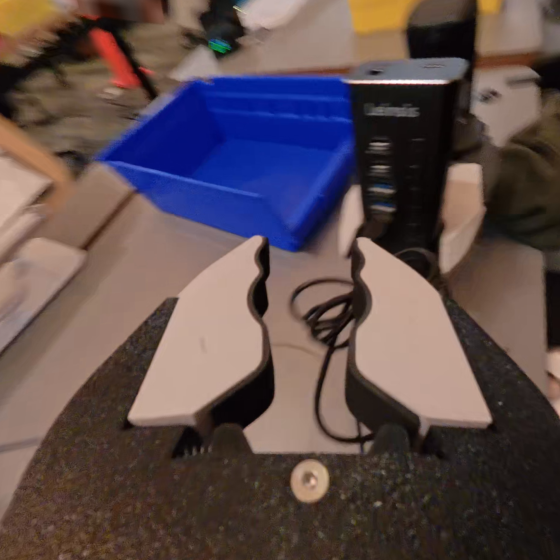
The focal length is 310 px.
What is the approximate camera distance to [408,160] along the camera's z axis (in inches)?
6.07

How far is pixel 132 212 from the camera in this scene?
531 millimetres

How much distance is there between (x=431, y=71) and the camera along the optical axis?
5.02 inches

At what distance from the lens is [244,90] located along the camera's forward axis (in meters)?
0.464

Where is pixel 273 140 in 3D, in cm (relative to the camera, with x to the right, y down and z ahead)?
(-0.6, -23.0, 50.8)

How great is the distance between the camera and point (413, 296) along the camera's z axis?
0.292 feet

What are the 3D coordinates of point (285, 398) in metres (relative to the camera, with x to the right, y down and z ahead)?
(0.009, 0.106, 0.285)

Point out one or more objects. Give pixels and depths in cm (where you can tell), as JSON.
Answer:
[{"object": "blue bin", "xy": [230, 153], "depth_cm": 53.6}, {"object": "tabletop", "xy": [138, 267], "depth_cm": 44.9}, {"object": "thin black cable", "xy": [326, 314]}, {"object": "hub", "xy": [403, 153], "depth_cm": 15.3}]

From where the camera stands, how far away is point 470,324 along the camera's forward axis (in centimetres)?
7.9

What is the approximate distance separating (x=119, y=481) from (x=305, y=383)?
0.796ft

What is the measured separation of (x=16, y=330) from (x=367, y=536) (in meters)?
0.533

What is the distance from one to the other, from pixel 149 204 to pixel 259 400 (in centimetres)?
52.0

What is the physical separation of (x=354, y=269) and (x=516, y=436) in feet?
0.239

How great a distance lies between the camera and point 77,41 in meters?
1.620

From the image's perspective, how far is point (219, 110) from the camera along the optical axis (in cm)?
52.5
